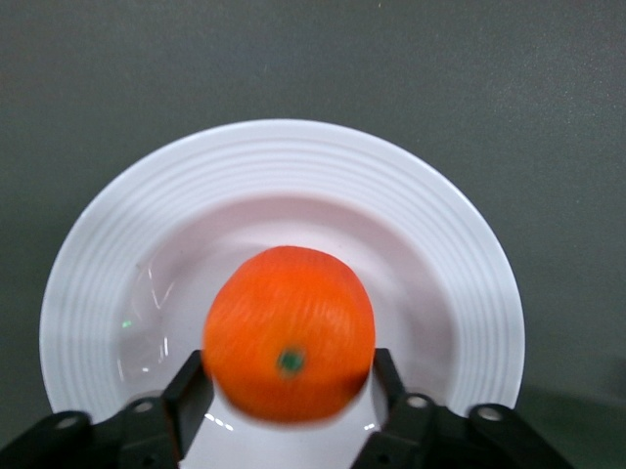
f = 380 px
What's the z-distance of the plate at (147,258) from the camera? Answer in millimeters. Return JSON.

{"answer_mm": 174}

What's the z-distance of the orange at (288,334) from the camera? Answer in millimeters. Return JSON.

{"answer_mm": 119}

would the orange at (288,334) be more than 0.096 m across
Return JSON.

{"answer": false}

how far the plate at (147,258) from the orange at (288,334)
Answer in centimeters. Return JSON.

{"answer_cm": 9.1}

